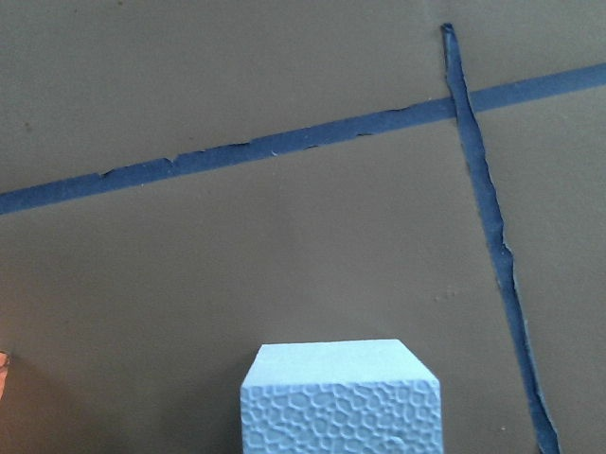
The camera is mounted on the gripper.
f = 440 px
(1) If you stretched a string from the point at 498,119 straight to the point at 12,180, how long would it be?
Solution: 219 millimeters
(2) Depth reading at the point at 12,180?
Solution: 198 millimeters
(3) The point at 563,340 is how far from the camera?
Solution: 189 millimeters
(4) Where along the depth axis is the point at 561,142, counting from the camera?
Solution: 195 millimeters
